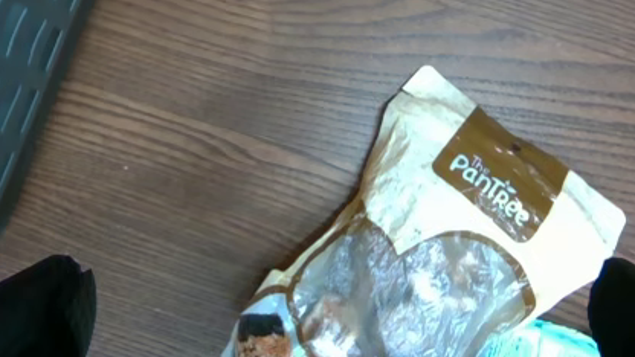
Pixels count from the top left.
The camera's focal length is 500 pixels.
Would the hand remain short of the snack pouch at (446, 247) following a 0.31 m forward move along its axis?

no

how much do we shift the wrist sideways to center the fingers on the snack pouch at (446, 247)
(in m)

right 0.070 m

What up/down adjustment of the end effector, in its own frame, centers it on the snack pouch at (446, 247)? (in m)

down 0.123 m

